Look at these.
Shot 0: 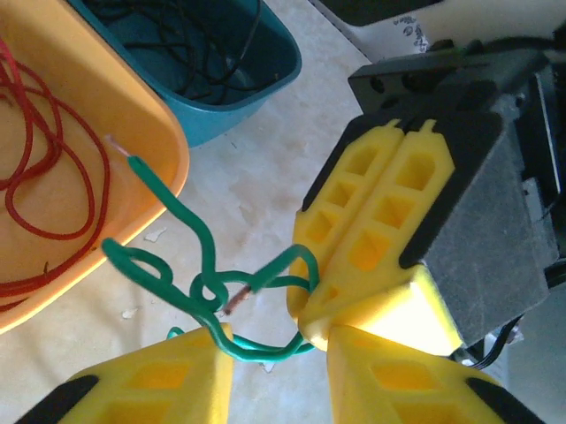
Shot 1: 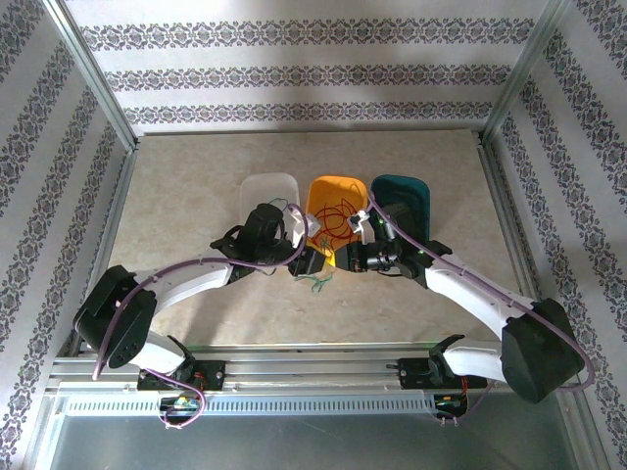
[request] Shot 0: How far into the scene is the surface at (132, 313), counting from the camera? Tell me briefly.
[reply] Somewhere near 20.6 cm.
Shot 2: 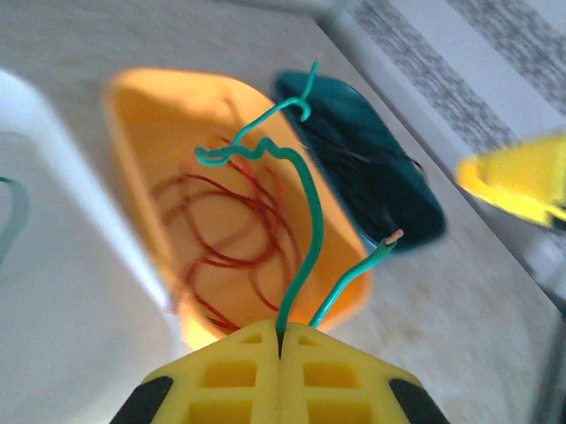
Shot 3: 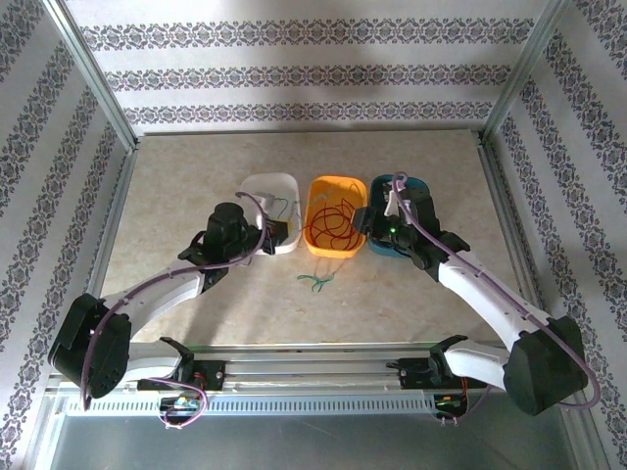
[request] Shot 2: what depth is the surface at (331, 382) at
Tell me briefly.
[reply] It's 7.3 cm away.
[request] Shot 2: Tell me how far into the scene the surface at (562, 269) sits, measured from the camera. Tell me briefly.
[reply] Depth: 59.2 cm.
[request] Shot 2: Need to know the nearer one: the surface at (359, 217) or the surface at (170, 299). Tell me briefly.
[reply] Closer: the surface at (170, 299)
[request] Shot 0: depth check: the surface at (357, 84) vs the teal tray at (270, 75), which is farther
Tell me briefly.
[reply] The teal tray at (270, 75), I'd say.
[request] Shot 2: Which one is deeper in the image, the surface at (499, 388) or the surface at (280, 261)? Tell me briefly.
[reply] I'd go with the surface at (499, 388).
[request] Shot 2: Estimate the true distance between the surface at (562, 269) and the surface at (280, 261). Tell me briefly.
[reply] Somewhere around 56.0 cm.
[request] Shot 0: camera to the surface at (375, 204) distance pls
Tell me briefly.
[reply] Approximately 9.2 cm.
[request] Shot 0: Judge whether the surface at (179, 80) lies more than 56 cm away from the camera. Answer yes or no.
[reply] no
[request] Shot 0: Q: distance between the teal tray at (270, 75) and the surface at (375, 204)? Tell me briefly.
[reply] My estimate is 27.1 cm.
